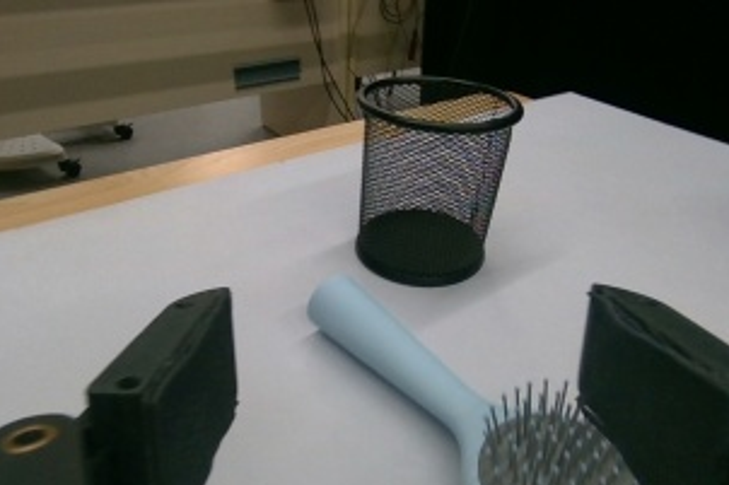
Q1. Would a 2in slot accommodate the handle @ (348, 317) widthwise? Return JSON.
A1. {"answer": true}

Q2. distance from camera to the handle @ (348, 317) in inches? Return JSON.
A2. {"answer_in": 10.0}

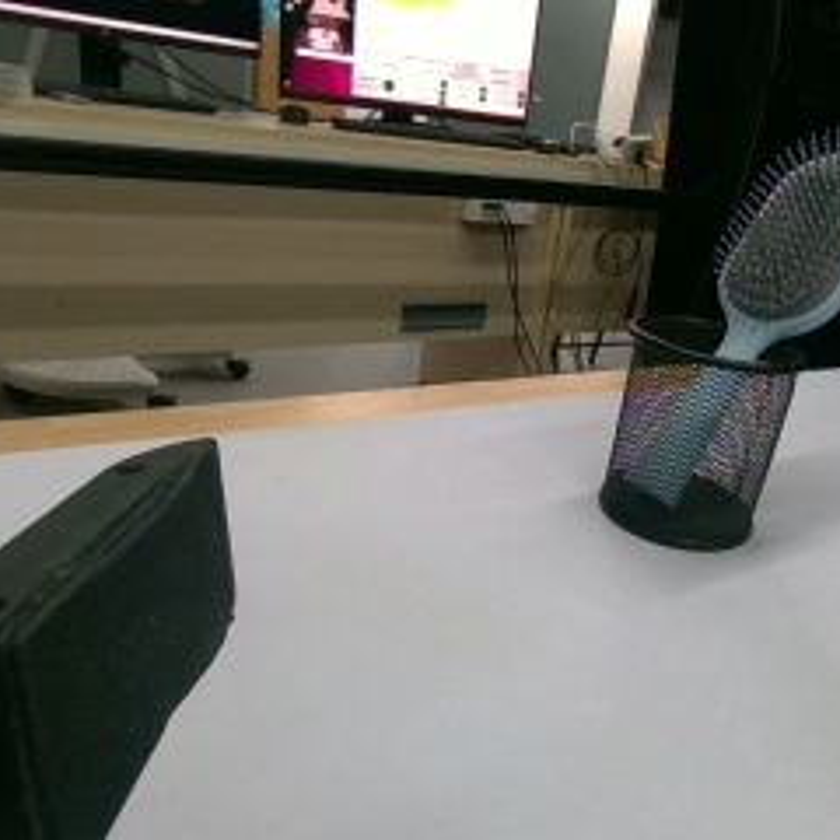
Q3. Would a 1in slot accommodate the cup @ (701, 411) widthwise? Return JSON.
A3. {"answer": false}

Q4. distance from camera to the cup @ (701, 411) in inches? Return JSON.
A4. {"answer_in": 14.1}

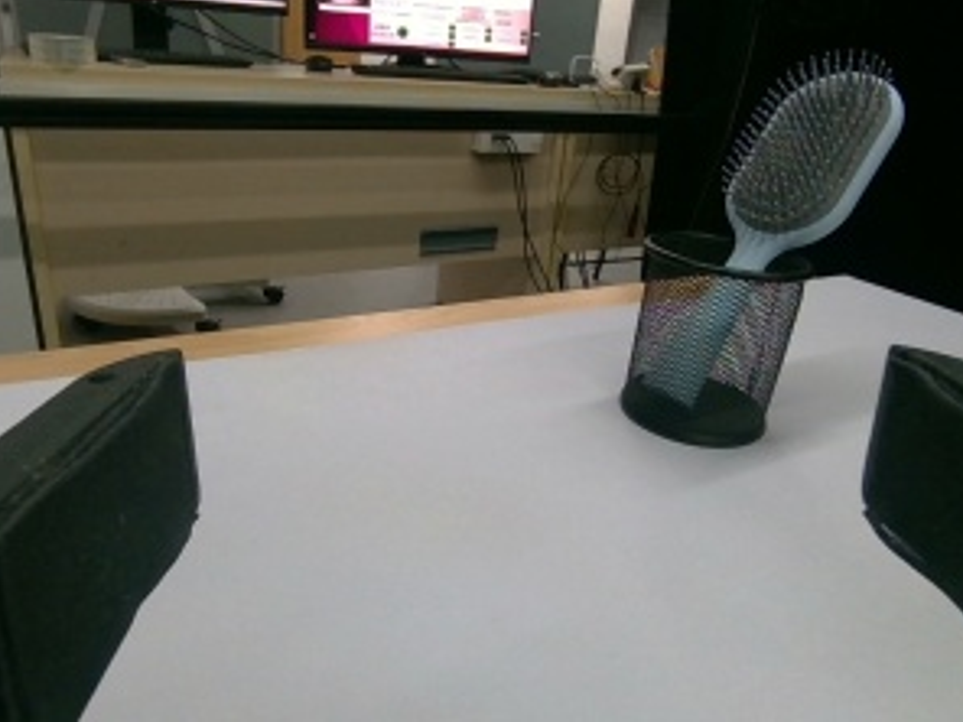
Q5. distance from camera to the cup @ (717, 310) in inches? Return JSON.
A5. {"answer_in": 14.2}

